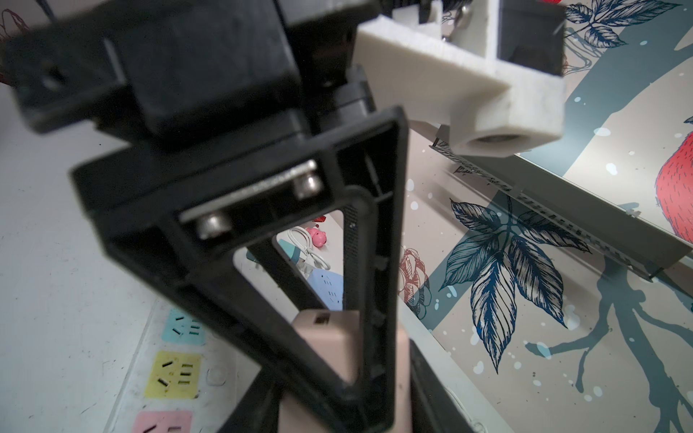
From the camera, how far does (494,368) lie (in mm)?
538

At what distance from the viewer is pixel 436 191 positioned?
685 millimetres

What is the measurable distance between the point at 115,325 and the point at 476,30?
329mm

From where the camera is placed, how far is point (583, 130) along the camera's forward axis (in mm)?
525

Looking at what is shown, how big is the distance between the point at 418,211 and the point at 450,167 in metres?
0.14

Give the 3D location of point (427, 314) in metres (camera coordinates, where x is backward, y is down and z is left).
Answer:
(-0.636, 0.250, -0.213)

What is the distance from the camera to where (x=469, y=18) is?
8.8cm

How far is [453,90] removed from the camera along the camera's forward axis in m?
0.09

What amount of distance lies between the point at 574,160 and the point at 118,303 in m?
0.79

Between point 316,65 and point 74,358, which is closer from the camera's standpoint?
point 316,65

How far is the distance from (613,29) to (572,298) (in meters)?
0.55

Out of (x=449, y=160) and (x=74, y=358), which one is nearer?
(x=74, y=358)

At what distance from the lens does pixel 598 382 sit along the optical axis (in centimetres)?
44.8

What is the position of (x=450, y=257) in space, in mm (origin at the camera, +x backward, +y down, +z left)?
(-632, 109, -273)

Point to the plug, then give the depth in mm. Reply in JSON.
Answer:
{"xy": [329, 349], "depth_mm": 75}

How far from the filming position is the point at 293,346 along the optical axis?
0.06 meters

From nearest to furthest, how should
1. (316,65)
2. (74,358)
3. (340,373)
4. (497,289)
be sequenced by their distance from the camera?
(316,65) < (340,373) < (74,358) < (497,289)

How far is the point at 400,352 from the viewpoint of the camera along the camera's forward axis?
7.6cm
